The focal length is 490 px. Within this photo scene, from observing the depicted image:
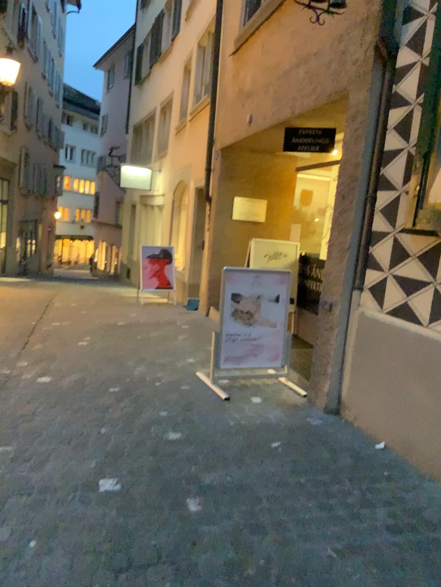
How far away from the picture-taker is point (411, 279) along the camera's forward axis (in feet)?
9.92

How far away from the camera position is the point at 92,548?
1.92 m

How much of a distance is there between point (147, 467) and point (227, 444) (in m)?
0.58

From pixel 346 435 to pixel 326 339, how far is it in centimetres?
76

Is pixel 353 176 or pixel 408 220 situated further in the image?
pixel 353 176

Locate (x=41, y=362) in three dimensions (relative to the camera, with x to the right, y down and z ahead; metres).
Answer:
(-1.60, 0.68, 4.38)

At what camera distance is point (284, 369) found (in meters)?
4.52

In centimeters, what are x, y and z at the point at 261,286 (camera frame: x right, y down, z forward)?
(36, 0, 416)

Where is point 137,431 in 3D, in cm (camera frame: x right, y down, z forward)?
(-52, 91, 308)

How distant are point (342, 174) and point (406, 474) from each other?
2.11m

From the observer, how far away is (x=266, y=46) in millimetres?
4957

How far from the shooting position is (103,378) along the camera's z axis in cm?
407

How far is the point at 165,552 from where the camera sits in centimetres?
193

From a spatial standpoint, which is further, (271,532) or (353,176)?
(353,176)

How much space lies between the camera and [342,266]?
11.9 feet

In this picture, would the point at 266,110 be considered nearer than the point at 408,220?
No

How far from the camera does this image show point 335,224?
3.69 m

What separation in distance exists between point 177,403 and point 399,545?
191 cm

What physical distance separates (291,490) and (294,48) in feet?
12.8

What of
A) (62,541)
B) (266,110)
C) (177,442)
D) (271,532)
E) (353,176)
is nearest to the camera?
(62,541)

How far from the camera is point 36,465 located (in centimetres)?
254

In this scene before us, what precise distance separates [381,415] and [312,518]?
1.16 meters

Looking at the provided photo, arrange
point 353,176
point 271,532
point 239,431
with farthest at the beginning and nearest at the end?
1. point 353,176
2. point 239,431
3. point 271,532
